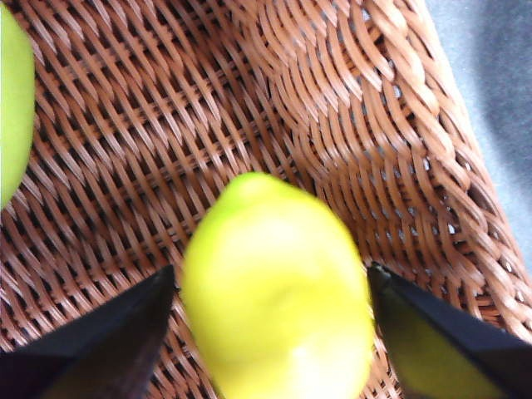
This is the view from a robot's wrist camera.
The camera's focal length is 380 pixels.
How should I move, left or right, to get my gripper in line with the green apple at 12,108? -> left
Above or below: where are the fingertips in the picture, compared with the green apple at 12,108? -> below
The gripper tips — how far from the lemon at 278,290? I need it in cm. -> 3.6
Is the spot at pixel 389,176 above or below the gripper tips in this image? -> above
